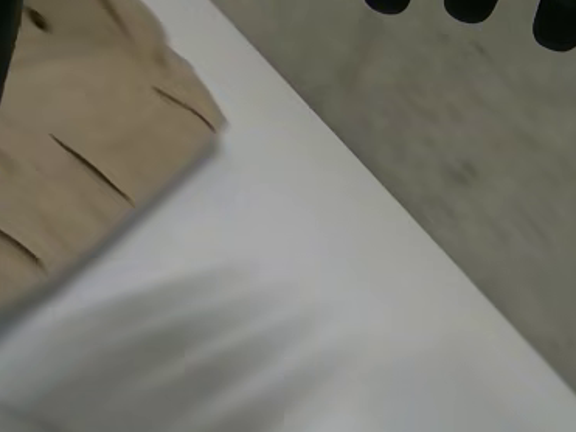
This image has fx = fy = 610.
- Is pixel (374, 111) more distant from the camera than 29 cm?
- Yep.
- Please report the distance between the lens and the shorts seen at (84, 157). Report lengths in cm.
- Looking through the camera, the shorts seen at (84, 157) is about 30.4 cm away.
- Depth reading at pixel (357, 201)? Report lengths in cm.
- The camera sees pixel (357, 201) at a depth of 57.6 cm.
